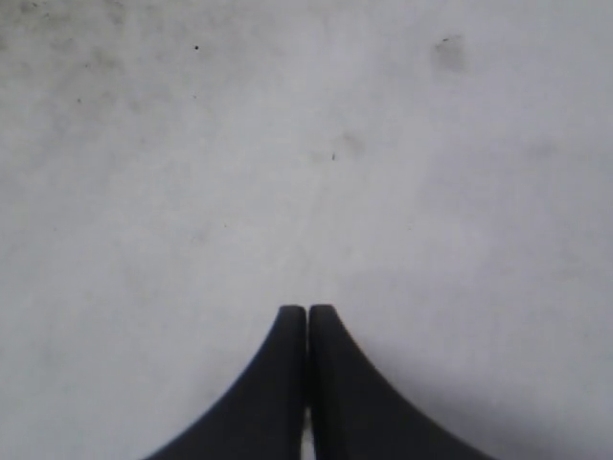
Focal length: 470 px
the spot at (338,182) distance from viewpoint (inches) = 7.3
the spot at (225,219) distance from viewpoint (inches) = 7.1
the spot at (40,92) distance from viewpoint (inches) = 8.1
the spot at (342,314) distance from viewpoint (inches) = 6.4
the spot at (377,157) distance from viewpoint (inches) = 7.4
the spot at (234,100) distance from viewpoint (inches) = 8.0
